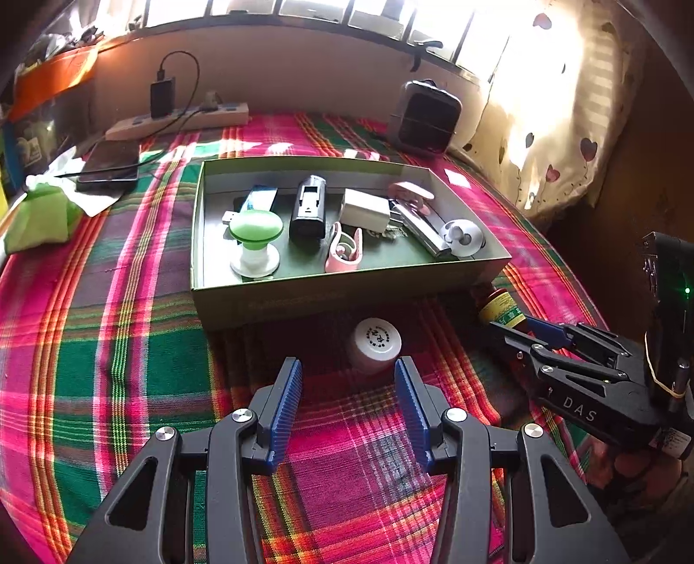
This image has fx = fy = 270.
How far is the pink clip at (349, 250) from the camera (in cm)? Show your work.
Actual size ≈ 2.3 cm
Edge pixels: (329, 247), (362, 252)
Size in the image = √((362 - 329)² + (252 - 247)²) = 33 px
Depth = focal length × actual size / size in the image = 270 × 2.3 / 33 = 18.8 cm
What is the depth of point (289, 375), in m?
0.104
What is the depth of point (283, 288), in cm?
12.8
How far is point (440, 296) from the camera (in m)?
0.199
